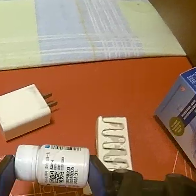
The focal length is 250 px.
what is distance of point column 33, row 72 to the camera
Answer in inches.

I'd estimate 11.5 inches.

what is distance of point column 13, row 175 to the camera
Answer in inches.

I'd estimate 5.1 inches.

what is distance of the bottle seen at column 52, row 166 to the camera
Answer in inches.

I'd estimate 5.4 inches.

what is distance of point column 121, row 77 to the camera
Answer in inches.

I'd estimate 12.4 inches.

